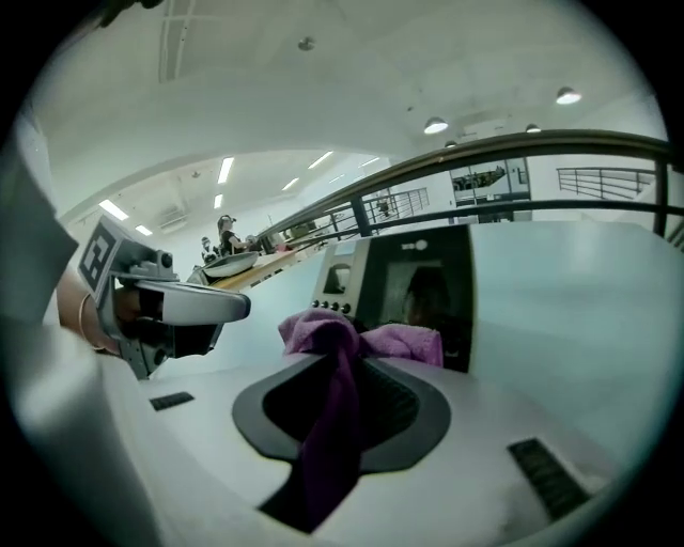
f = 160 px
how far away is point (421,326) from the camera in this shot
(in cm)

The depth is 10.9 centimetres.

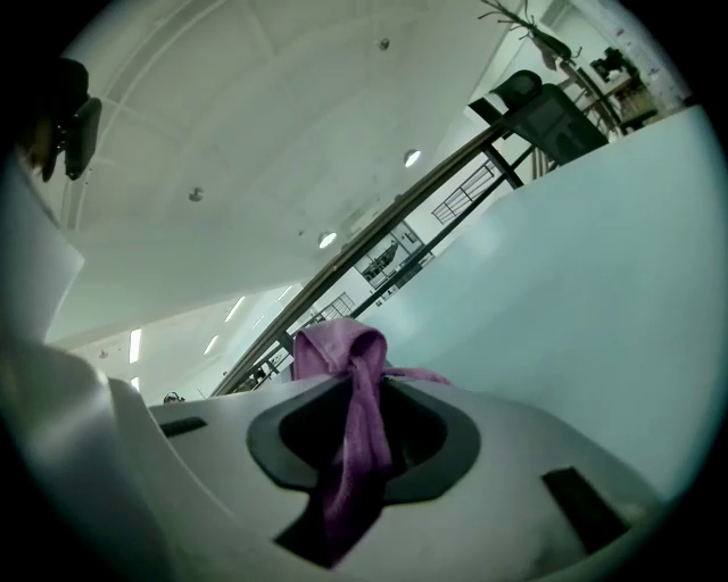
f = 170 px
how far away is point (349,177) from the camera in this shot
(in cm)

The depth is 412.8 centimetres.

